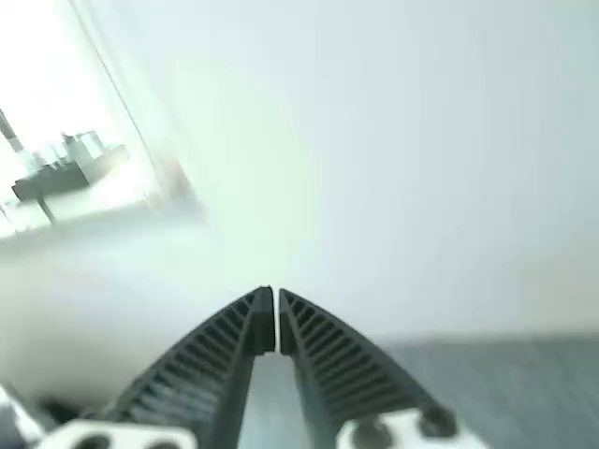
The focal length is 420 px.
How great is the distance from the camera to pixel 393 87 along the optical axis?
1.295 ft

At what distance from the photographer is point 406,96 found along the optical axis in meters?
0.396

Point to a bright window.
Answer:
(55,94)

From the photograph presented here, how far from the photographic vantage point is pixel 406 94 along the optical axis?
1.295ft

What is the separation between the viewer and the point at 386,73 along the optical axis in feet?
1.280
